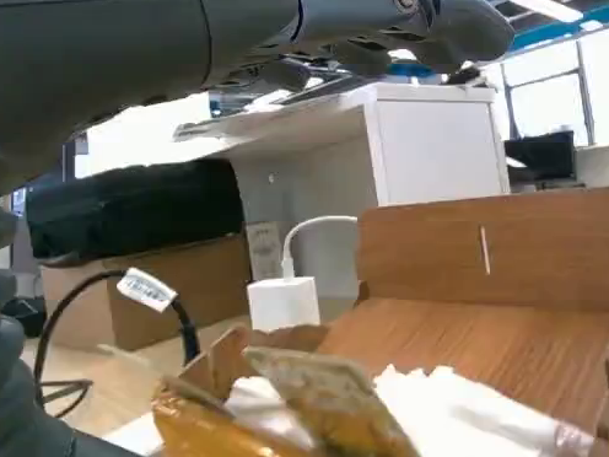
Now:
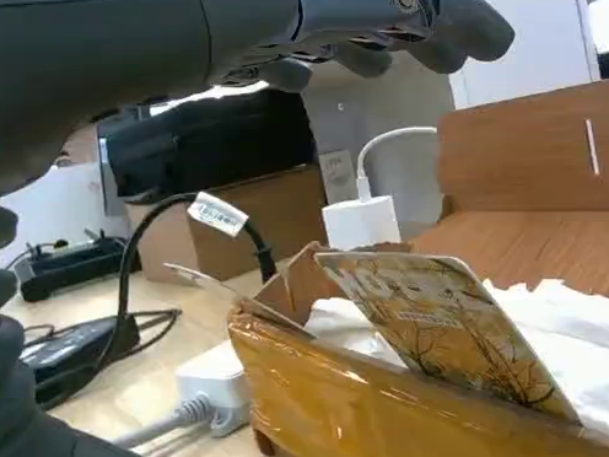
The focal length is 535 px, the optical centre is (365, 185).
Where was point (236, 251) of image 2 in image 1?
[157, 321]
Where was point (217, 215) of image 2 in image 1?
[146, 291]
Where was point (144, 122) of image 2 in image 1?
[68, 185]
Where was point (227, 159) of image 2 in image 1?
[155, 226]
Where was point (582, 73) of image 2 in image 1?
[491, 171]
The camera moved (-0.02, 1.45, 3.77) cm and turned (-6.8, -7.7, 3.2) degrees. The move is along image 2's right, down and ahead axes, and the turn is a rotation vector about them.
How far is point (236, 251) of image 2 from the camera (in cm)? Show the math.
Match in image 1: (157, 321)
Lens distortion: small
Without the rotation = (157, 321) rotated by (6.8, 7.7, -3.2) degrees = (245, 260)
Disparity in x = 245 - 236 = 9 px, too small to triangulate
Depth by eye ≈ 69.7 cm
